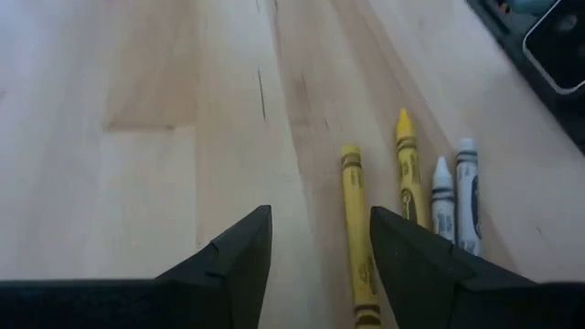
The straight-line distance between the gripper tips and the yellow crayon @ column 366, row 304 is 3.3 cm.
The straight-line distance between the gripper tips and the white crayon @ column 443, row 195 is 5.4 cm.
